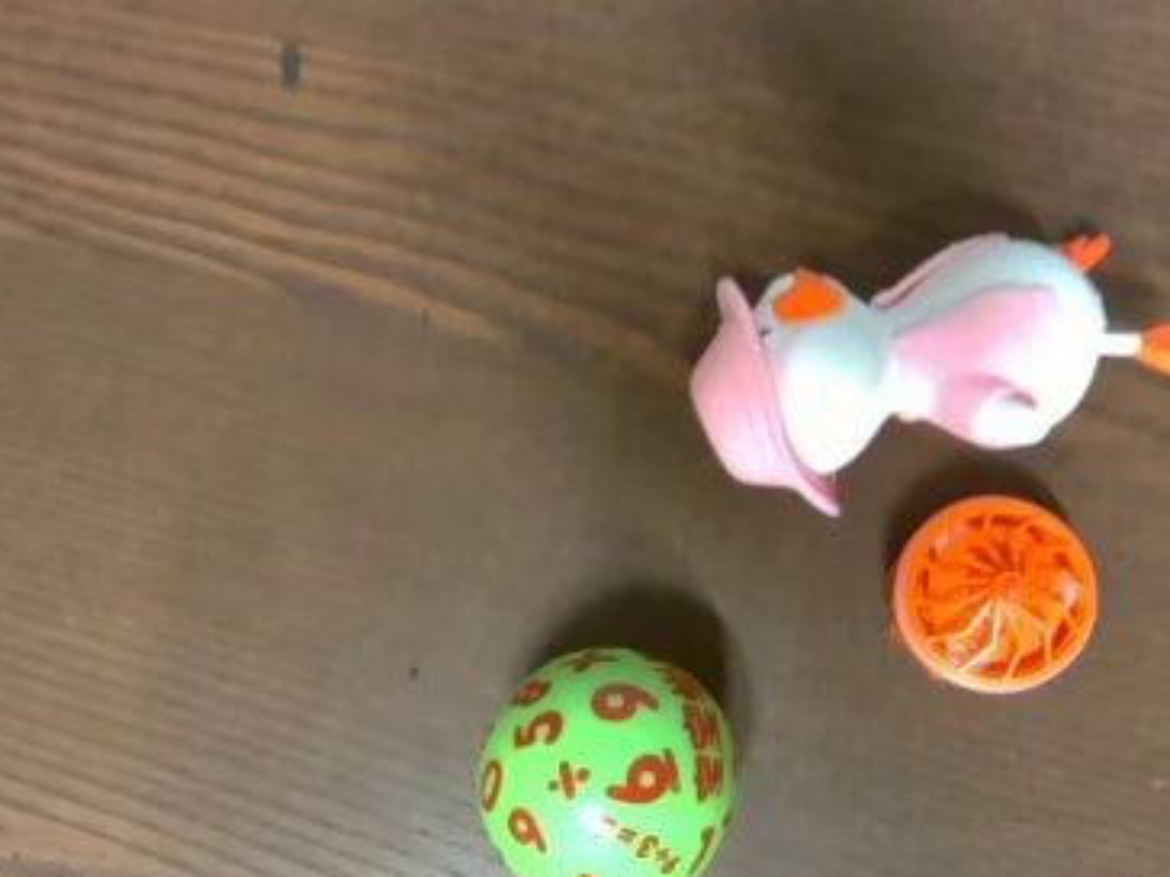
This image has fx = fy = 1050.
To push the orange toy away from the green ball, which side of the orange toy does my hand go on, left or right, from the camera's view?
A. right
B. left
B

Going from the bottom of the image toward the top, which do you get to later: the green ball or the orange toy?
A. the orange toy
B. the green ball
A

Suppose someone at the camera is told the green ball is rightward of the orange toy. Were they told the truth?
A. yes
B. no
B

